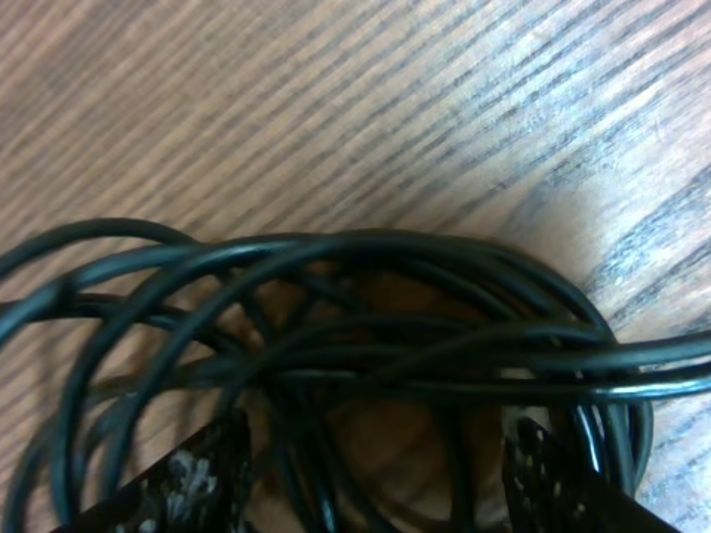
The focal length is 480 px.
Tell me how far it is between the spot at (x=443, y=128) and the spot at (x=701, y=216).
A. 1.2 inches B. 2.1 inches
B
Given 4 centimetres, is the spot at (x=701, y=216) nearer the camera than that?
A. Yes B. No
B
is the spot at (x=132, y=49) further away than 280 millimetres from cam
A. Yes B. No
B
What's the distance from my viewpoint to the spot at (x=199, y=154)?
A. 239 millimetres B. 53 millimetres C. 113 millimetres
C
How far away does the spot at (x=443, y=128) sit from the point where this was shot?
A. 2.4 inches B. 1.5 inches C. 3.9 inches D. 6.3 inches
C
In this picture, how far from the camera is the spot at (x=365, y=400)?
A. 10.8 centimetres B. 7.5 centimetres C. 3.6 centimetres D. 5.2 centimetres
A
